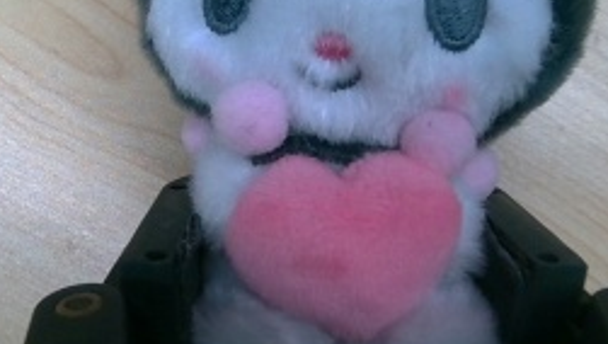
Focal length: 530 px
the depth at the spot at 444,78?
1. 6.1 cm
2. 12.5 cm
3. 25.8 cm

1.

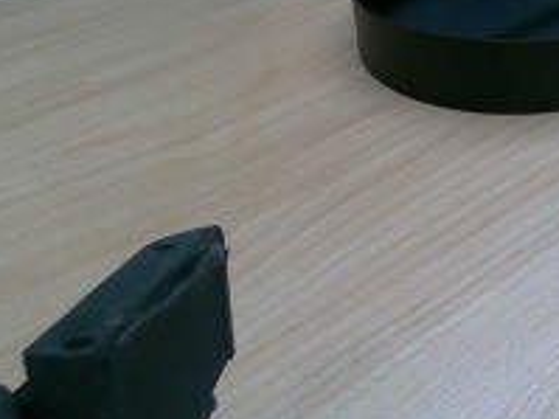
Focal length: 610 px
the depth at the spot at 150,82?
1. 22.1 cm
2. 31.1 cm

2.

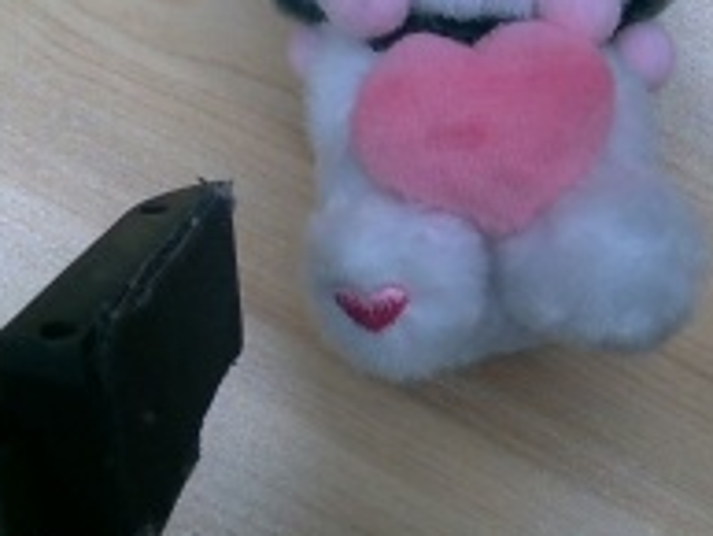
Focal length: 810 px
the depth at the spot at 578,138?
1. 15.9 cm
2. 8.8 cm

2.

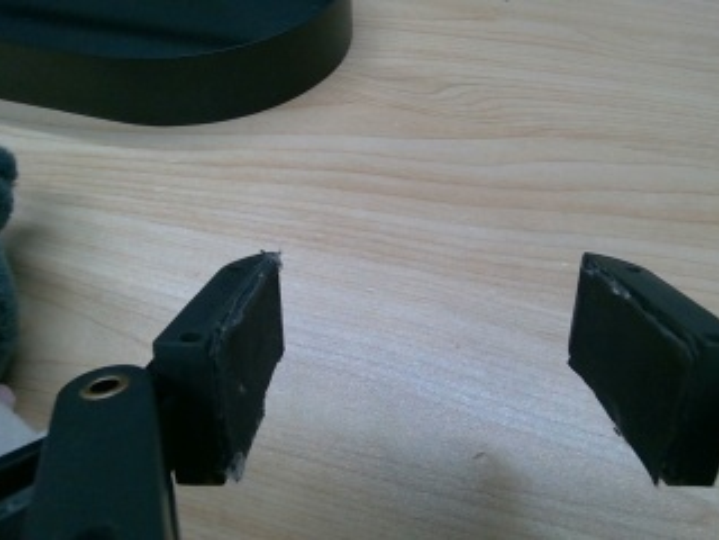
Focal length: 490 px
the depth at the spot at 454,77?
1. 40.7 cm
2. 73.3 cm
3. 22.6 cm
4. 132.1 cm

3.

